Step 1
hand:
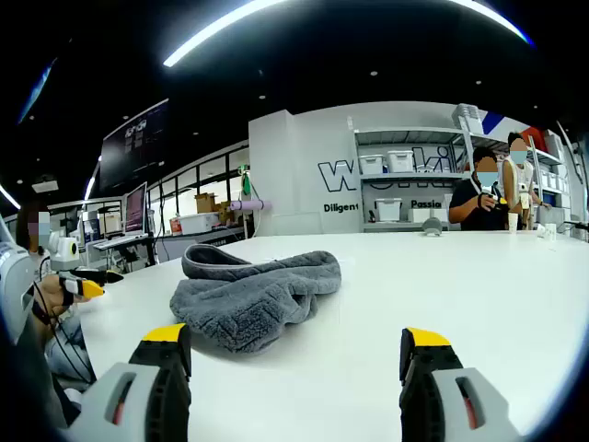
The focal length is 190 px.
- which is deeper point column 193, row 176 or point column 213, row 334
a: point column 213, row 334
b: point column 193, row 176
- b
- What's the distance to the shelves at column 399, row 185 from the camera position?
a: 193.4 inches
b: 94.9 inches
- b
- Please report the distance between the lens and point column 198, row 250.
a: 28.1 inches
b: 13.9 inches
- b
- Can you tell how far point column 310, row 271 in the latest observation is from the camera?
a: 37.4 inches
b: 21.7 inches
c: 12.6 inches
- c
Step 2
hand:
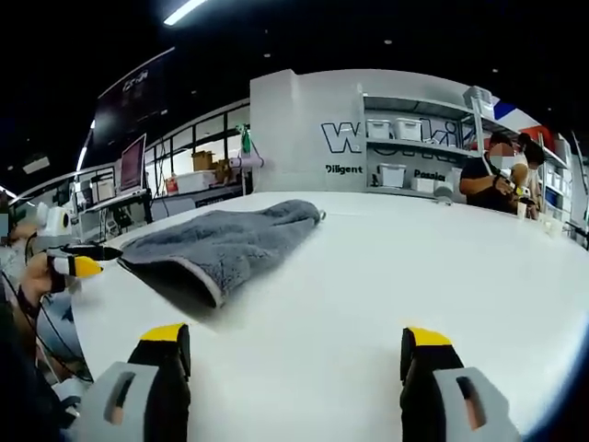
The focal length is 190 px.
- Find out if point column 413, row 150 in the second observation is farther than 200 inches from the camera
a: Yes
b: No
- b
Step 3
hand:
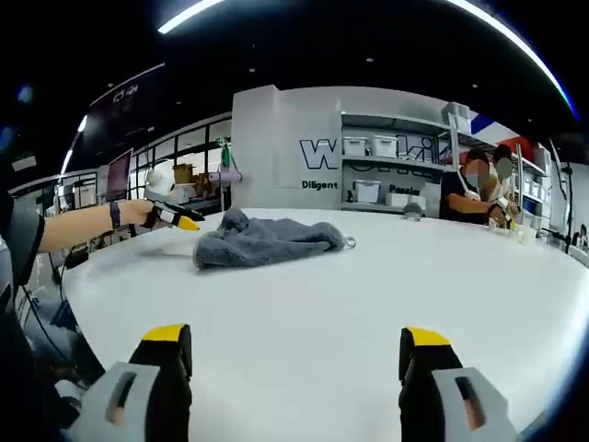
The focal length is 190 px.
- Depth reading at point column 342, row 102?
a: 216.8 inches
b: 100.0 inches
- b
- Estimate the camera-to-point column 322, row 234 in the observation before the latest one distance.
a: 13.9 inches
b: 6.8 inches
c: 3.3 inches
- a
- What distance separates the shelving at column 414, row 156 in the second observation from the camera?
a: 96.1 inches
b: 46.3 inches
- a
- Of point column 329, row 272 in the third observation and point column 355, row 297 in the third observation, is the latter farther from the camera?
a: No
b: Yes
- a
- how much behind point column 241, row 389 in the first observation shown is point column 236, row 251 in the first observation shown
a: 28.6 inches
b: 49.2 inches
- a
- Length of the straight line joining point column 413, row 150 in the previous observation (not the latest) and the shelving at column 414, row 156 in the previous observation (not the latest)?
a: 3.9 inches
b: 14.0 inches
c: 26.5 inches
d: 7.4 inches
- a
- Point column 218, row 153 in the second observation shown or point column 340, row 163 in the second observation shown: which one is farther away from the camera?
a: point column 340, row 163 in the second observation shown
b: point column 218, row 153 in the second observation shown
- b
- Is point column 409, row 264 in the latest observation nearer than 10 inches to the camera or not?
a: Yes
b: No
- b
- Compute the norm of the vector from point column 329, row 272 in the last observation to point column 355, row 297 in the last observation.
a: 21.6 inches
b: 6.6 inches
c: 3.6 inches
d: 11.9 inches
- c
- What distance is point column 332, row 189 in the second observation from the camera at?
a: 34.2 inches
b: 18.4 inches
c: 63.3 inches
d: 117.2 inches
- d
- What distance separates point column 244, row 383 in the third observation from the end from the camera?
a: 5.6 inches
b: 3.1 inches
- a
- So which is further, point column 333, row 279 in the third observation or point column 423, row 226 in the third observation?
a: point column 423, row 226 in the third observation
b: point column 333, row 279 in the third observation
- a
